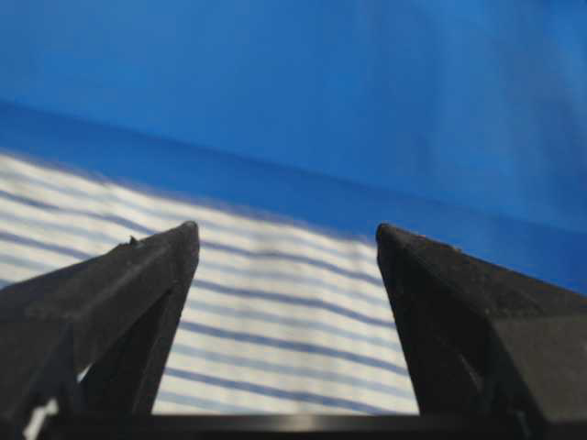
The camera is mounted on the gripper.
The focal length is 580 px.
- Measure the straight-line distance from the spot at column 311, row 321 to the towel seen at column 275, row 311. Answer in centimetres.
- ~2.1 centimetres
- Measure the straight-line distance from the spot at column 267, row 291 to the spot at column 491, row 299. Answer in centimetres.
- ~24.4 centimetres
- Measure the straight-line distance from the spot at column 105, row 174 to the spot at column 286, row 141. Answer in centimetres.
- ~11.8 centimetres
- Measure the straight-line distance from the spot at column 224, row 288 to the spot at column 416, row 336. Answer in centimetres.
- ~20.0 centimetres
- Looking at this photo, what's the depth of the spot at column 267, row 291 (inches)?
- ~12.9 inches
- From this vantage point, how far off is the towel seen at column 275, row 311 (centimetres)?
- ~32.5 centimetres
